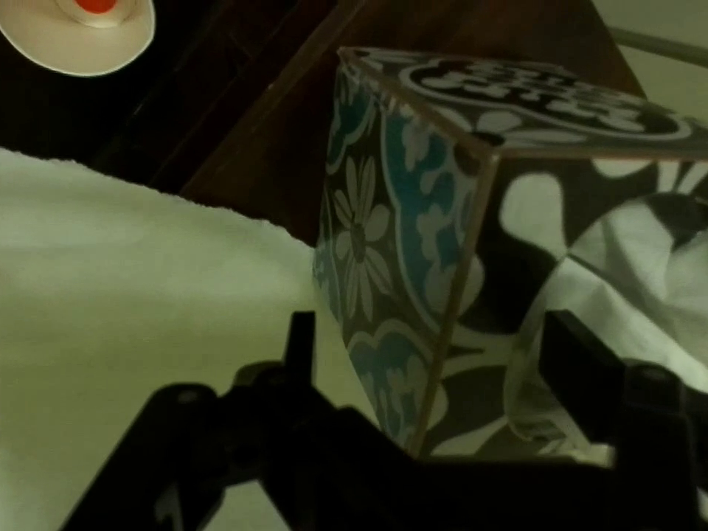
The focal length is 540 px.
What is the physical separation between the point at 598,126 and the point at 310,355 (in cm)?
10.6

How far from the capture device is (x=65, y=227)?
22.2 cm

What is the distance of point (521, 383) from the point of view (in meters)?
0.175

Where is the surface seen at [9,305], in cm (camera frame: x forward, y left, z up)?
(22.7, 14.7, -1.7)

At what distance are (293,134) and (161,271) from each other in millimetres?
88

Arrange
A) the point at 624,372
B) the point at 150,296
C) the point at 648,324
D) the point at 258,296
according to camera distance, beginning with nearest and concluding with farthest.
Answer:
the point at 624,372, the point at 648,324, the point at 150,296, the point at 258,296

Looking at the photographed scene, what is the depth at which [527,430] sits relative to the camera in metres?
0.192

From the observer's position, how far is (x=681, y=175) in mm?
146

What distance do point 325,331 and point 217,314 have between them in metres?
0.059

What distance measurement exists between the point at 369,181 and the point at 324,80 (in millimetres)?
60

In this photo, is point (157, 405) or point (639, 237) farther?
point (639, 237)

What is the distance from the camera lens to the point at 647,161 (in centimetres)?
14.1

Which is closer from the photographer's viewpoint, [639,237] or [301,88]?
[639,237]

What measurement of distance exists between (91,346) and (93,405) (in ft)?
0.120

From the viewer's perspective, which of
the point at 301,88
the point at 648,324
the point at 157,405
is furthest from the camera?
the point at 301,88

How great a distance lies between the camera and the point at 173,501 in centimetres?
8.6

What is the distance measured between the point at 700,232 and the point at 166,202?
19.8 centimetres

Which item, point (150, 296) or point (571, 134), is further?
point (150, 296)

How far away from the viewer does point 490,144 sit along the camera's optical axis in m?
0.131

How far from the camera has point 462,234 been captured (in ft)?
0.454

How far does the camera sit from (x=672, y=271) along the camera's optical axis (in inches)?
5.82

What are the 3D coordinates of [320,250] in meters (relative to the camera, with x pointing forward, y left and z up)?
(0.269, 0.017, 0.008)

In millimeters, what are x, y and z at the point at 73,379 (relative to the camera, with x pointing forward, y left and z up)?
(256, 135, -55)
